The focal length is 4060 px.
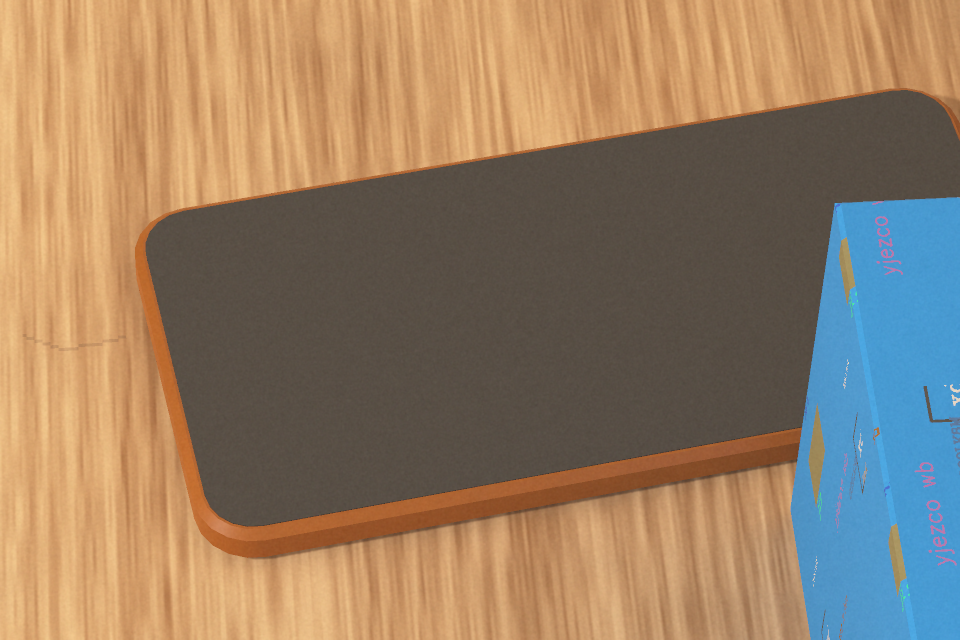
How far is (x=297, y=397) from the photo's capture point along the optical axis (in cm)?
71.5

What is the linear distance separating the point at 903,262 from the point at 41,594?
6.47 inches

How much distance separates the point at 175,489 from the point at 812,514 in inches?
4.44

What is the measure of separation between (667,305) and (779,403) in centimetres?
2.9

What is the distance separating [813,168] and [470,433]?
0.290 feet

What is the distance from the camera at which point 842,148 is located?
2.473ft

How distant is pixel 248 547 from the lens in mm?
700

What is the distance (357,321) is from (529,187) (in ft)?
0.145

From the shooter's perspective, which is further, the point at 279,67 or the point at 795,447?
the point at 279,67

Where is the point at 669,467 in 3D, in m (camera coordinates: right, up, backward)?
(0.033, -0.026, -0.711)

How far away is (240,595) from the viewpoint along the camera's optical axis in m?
0.699

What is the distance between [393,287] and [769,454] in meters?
0.075

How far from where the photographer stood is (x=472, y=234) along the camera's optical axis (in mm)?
739

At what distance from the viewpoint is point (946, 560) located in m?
0.603

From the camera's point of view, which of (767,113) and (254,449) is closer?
(254,449)

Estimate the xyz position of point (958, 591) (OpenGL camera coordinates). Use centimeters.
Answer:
(7.1, -4.0, -60.0)

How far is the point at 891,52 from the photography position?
0.780 m

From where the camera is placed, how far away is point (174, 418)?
71.4 cm

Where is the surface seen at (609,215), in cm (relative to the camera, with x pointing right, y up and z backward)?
(2.4, 1.9, -74.3)

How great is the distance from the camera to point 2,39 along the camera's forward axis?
0.776 m
